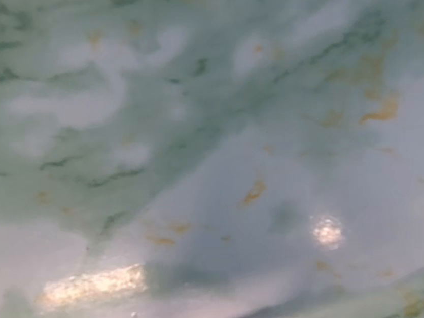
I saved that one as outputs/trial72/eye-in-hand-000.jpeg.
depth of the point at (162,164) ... 91mm
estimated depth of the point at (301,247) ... 100mm
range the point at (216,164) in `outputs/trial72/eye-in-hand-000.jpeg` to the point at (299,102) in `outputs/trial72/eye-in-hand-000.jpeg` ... 26mm
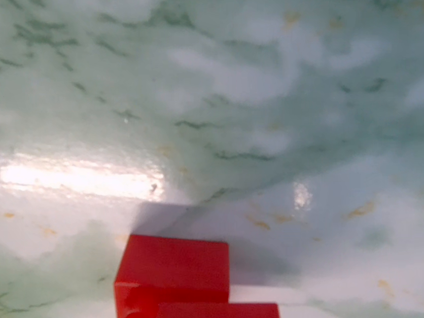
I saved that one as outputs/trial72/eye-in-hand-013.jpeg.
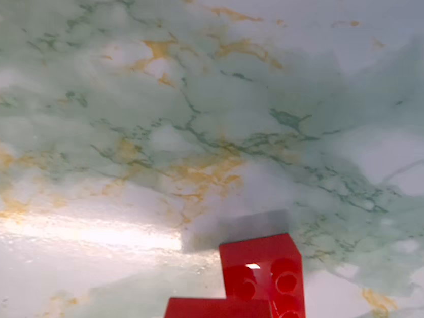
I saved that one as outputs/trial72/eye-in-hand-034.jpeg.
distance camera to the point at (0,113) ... 129mm
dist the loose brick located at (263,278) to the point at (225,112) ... 62mm
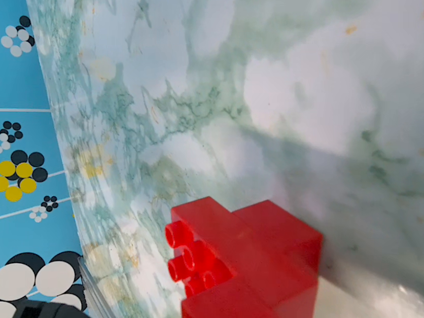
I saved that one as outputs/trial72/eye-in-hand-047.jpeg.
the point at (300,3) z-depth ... 111mm
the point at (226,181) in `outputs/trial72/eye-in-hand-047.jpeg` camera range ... 162mm
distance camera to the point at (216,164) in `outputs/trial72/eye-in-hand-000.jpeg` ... 92mm
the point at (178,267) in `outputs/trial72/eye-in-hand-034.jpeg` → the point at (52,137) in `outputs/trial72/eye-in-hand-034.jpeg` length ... 72mm
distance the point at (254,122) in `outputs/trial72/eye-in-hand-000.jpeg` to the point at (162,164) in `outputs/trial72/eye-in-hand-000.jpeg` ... 26mm
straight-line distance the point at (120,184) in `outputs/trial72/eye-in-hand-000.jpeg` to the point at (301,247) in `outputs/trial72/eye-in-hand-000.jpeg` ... 55mm
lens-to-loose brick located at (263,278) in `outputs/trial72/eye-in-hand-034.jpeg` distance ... 128mm
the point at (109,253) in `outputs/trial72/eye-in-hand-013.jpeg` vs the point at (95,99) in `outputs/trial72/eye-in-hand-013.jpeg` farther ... the point at (109,253) in `outputs/trial72/eye-in-hand-013.jpeg`
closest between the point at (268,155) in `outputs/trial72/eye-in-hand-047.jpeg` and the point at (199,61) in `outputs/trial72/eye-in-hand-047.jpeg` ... the point at (268,155) in `outputs/trial72/eye-in-hand-047.jpeg`
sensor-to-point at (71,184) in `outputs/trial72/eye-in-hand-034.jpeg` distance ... 136mm
